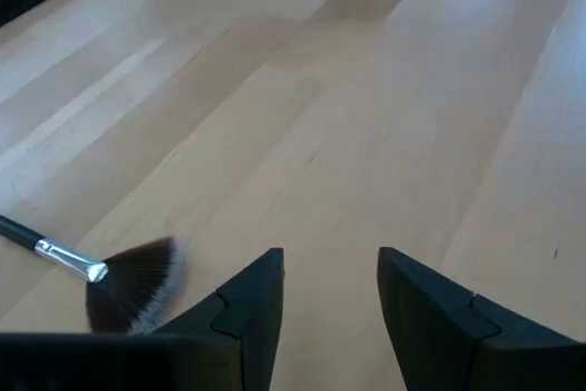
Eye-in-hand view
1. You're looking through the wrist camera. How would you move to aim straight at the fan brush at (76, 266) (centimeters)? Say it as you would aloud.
left ten centimetres and down two centimetres
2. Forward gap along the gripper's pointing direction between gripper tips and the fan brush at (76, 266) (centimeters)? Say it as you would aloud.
four centimetres
